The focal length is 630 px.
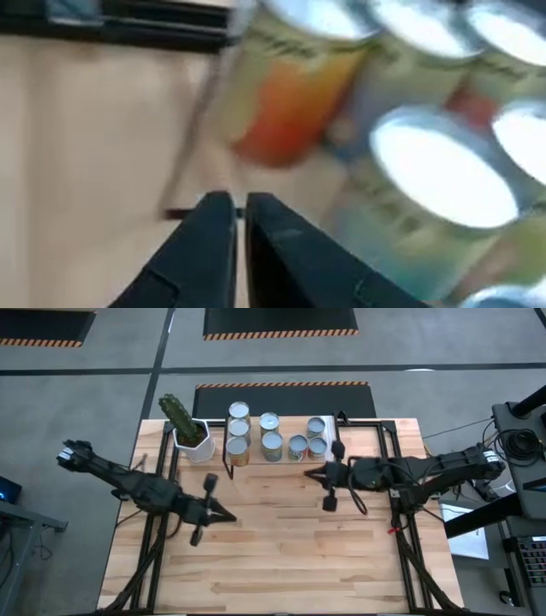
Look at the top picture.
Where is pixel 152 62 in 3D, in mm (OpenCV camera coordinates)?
(-129, -98, 660)

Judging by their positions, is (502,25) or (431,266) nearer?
(431,266)

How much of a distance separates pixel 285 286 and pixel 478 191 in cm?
20.5

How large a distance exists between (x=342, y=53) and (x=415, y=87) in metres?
0.06

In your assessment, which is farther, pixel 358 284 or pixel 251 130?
pixel 251 130

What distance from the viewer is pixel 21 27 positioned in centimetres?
61.2

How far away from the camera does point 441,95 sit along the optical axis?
374 millimetres

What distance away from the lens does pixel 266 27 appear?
12.87 inches

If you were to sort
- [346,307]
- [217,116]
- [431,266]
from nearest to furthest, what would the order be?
1. [346,307]
2. [431,266]
3. [217,116]

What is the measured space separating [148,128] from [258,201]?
19.55 inches

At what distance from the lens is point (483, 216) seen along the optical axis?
10.19 inches

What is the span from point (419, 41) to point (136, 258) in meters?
0.26

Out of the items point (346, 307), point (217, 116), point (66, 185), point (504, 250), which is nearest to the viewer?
point (346, 307)

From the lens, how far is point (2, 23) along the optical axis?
601 mm

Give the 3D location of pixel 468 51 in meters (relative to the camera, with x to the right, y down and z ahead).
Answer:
(0.107, -0.058, 0.362)

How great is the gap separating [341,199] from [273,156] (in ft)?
0.30

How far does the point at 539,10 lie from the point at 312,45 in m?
3.35

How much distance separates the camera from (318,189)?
0.38 meters

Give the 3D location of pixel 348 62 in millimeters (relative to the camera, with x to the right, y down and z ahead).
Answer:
(39, -49, 339)

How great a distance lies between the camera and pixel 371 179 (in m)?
0.27

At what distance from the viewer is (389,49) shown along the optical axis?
35.3cm

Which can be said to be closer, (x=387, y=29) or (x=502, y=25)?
(x=387, y=29)

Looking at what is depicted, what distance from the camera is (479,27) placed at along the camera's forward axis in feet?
1.27
